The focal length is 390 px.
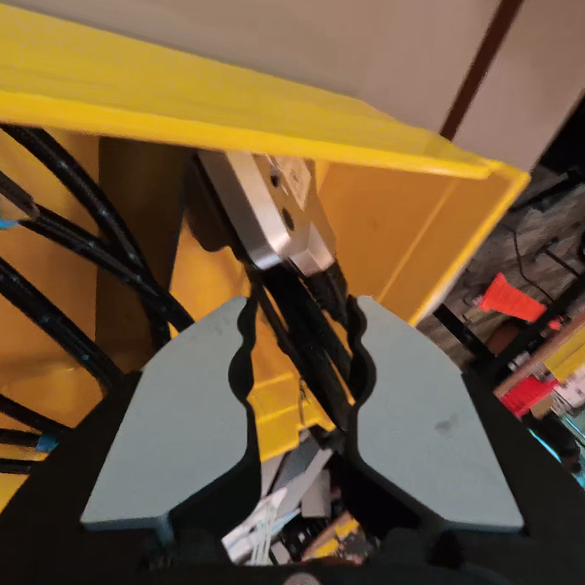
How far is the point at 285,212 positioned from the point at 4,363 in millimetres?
190

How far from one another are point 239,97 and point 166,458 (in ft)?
0.319

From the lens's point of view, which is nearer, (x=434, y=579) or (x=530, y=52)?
(x=434, y=579)

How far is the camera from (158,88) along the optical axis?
0.313 ft

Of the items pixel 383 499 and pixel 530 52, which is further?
pixel 530 52

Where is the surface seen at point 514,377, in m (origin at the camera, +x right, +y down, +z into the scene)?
(0.946, 0.371, 1.613)

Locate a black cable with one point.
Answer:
[315, 344]

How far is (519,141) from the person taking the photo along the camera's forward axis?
0.355 metres

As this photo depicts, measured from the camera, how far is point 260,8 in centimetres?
17.1

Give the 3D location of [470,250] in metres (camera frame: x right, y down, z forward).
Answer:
(0.088, -0.019, 0.192)

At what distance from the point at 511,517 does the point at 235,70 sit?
173 mm

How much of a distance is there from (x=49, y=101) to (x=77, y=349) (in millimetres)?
73

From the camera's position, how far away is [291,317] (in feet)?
0.449

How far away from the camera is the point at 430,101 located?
0.261m

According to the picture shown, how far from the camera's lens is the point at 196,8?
15.9 cm

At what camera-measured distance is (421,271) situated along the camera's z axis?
21.1 cm

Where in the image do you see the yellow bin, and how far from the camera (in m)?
(139, 103), 0.078 m

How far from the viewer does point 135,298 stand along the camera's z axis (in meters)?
0.161
